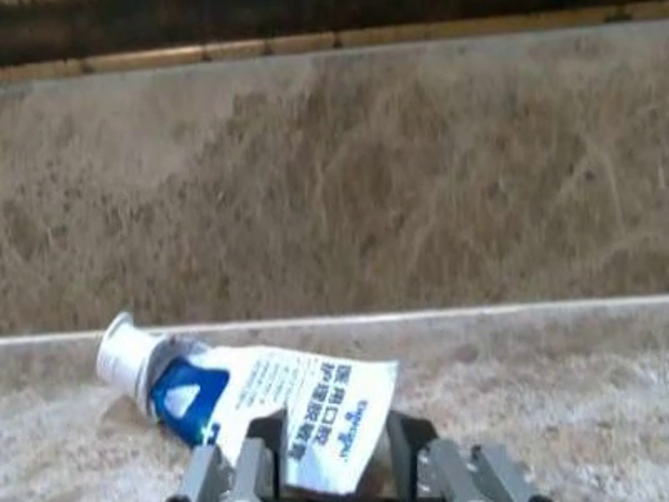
What's farther from the viewpoint: the surface at (30, 339) or the white tube at (249, 396)? Return JSON. -> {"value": "surface at (30, 339)"}
What's the as-the-crow-flies distance from the surface at (649, 456) to the white tube at (249, 396), in inches? Return JSON. -> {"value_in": 6.9}
What's the distance from my viewpoint to the surface at (171, 404), in inches? Return JSON. -> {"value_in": 10.0}
What distance separates the surface at (649, 456) from the camera, in inches? Return JSON. -> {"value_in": 9.1}
Checking: how far is the surface at (391, 287) from my camera right now, in inches? Return JSON. -> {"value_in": 13.2}
Could you estimate how far the surface at (130, 222) is from the camera, in inches? Return JSON. -> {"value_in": 12.8}
How far is the surface at (584, 312) away from the surface at (30, 339), in inches? Return JSON. -> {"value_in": 13.7}
